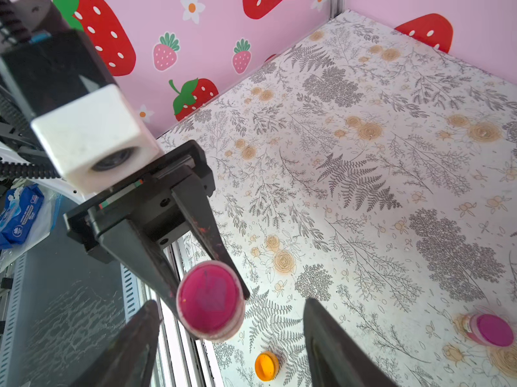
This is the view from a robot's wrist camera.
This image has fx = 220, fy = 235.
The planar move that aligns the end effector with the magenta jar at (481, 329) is 306 mm to the right and 172 mm down.
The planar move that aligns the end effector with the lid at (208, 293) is 11 mm to the left and 1 mm up.
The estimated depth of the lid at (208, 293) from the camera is 103 mm.
